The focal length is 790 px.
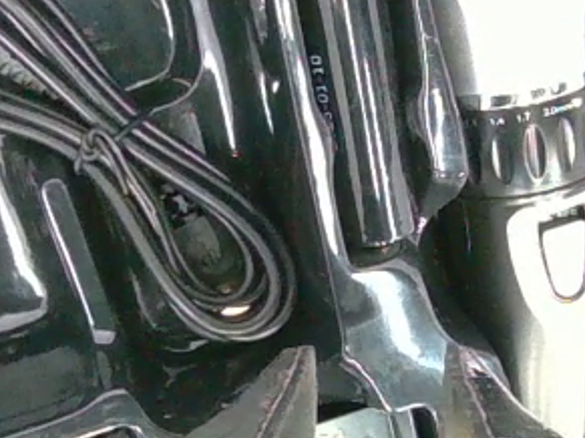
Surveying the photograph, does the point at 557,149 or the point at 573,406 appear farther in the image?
the point at 573,406

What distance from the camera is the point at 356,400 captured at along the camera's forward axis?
173mm

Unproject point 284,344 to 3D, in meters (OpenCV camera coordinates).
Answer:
(-0.002, 0.028, 0.175)

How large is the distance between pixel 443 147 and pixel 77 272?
7.8 centimetres

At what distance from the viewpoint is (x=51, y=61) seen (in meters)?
0.16

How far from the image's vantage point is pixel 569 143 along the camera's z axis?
168mm

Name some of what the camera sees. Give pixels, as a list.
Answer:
- cord (103, 163)

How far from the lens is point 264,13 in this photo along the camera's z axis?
148 millimetres

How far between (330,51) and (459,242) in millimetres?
55

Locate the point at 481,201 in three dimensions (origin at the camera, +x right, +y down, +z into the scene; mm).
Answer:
(42, -4, 172)

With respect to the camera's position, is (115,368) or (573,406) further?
(573,406)

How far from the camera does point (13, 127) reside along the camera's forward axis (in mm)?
160

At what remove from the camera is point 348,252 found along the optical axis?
0.16 meters

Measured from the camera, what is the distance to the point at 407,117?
16.0 cm

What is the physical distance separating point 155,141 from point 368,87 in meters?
0.04

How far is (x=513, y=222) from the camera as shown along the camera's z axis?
6.76 inches

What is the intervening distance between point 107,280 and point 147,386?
0.02m

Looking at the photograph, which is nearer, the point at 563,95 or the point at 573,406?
the point at 563,95
